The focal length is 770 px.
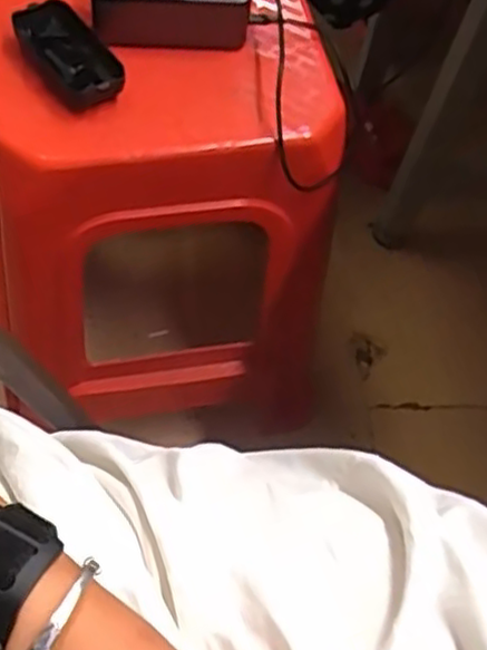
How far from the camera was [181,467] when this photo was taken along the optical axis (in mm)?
411

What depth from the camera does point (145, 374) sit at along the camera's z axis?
86.4 centimetres

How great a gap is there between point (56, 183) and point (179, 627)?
410 mm

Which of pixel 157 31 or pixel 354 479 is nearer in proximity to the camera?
pixel 354 479

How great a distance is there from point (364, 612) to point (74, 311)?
493 mm

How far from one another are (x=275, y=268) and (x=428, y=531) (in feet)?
1.414

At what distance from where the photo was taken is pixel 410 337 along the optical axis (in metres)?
1.144

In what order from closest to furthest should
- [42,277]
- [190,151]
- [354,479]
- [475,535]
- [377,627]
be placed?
[377,627]
[475,535]
[354,479]
[190,151]
[42,277]

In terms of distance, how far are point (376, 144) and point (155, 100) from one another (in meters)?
0.690

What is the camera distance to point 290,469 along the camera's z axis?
1.566 feet

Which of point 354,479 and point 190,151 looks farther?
point 190,151

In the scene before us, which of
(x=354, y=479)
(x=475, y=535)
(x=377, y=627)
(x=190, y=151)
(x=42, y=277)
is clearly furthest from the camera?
(x=42, y=277)

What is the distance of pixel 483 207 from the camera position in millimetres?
1265

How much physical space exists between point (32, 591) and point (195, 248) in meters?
0.933

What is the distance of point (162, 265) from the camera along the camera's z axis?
1172 millimetres

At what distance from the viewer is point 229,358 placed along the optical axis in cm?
89.3

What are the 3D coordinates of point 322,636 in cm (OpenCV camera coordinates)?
(3.6, 14.1, 34.7)

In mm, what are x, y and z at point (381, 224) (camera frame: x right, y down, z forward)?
(217, -157, 1263)

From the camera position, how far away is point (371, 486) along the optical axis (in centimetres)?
41.5

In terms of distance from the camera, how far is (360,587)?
36.1 centimetres

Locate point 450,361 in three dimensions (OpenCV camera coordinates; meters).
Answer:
(0.293, 0.054, 1.128)

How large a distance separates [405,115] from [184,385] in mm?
603

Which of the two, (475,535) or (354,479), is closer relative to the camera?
(475,535)
